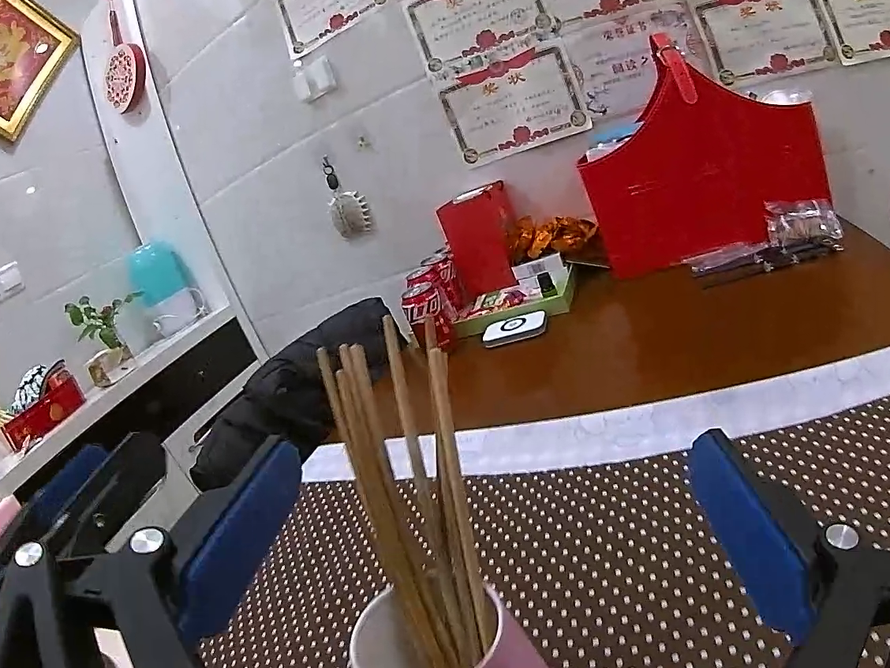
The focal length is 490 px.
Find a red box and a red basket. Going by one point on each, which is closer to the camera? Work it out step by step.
Red box: at (478, 242), depth: about 90.2 cm
Red basket: at (707, 183), depth: about 69.2 cm
Comparison: 69.2 < 90.2
Closer: red basket
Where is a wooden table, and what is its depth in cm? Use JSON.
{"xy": [691, 325], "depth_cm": 57.4}
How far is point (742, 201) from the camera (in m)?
0.686
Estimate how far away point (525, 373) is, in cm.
62.3
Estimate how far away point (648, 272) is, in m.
0.792
